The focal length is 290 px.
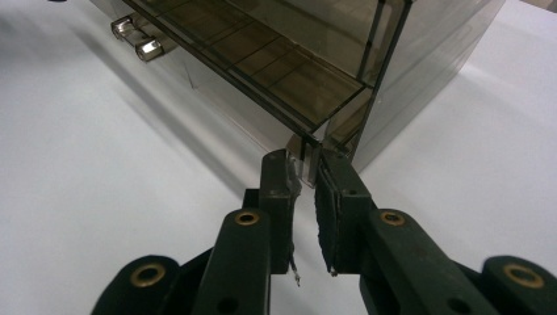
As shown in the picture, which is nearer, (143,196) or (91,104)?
(143,196)

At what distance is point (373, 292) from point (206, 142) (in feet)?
0.44

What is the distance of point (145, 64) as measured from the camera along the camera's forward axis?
0.21 meters

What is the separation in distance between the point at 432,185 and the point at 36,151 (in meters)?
0.23

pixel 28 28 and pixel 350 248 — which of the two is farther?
pixel 28 28

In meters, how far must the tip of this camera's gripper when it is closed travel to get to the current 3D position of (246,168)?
0.06

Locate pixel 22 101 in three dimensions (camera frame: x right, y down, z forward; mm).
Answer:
(-177, -38, 196)

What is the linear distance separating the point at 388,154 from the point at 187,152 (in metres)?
0.12

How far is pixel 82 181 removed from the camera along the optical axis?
16.2 centimetres

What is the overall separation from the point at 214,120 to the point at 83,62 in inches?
4.88

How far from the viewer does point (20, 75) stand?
8.31 inches

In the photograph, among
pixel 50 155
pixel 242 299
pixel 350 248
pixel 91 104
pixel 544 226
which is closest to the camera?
pixel 242 299

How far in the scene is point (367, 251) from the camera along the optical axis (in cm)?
6.8

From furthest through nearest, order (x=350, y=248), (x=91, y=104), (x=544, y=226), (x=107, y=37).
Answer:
(x=107, y=37), (x=91, y=104), (x=544, y=226), (x=350, y=248)

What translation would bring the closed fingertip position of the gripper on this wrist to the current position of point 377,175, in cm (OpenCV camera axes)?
(4.6, 0.3, 4.4)

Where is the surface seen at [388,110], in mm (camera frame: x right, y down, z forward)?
(38, -16, 99)

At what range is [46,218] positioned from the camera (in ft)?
0.49

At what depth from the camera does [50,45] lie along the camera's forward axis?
9.04 inches

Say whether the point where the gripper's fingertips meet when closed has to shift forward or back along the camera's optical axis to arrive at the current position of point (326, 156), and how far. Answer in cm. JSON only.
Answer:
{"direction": "back", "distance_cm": 2.2}

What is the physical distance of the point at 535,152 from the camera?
161mm

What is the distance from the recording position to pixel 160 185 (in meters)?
0.16

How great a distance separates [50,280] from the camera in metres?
0.13

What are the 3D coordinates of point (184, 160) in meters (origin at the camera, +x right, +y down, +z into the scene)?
(-0.055, 0.002, 0.167)

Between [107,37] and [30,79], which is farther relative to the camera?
[107,37]

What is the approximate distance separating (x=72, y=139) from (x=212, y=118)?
0.288 ft

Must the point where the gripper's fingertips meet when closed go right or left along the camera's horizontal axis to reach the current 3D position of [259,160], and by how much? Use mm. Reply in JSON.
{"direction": "left", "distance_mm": 20}

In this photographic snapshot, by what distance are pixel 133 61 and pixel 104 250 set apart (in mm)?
143
